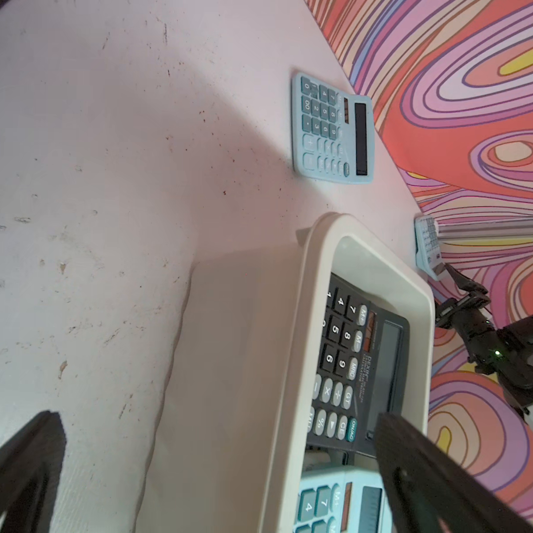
Give the up/down error between the gripper's forward axis and the light blue calculator at (332,115), measured in the wrist camera view. In inches, please. Round it. Number only. Use signs: + is up.
=> 3
Give me the side offset to the light blue calculator at (332,115), measured from the fingertips. In inches, please. Round it. Number only. Positive means left.
=> -5
remaining gripper advance to the black calculator at (358,387)? In inches, please. Round it. Number only.
=> 5
Right or left: which way to slide the gripper toward the black calculator at (358,387)?
=> right
